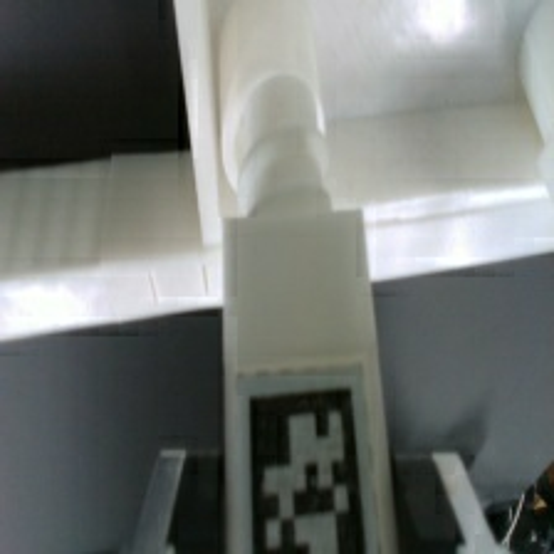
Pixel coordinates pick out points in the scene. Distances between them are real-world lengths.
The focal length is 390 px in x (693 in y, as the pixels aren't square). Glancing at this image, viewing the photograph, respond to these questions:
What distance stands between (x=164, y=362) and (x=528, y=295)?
0.228m

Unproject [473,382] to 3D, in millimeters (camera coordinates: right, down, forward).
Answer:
(148, 47, 302)

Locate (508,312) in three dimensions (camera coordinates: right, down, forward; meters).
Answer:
(0.148, 0.015, 0.256)

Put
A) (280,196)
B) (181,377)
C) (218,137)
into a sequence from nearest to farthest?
(280,196), (218,137), (181,377)

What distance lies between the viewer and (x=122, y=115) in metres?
0.146

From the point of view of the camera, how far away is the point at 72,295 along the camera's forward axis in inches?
5.71

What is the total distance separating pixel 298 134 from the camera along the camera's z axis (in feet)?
0.298

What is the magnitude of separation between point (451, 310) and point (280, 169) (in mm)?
192

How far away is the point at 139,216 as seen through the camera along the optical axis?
148mm

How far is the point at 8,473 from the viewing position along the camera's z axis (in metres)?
0.278

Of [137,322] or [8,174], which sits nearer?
[8,174]

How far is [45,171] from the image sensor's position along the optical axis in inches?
6.03

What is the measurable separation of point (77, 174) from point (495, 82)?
0.549ft

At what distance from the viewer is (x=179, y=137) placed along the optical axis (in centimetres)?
15.4

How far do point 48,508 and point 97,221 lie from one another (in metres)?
0.238

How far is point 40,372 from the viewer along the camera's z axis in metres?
0.223

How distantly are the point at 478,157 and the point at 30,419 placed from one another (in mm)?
264

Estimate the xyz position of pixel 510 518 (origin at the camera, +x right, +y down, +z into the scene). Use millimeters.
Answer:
(286, 172, 487)

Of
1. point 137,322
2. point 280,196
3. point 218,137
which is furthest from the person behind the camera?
point 137,322

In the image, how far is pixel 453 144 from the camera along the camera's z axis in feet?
0.509

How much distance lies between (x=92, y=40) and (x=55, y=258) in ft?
0.150

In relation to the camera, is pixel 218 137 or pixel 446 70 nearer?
pixel 218 137

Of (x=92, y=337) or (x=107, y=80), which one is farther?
(x=92, y=337)
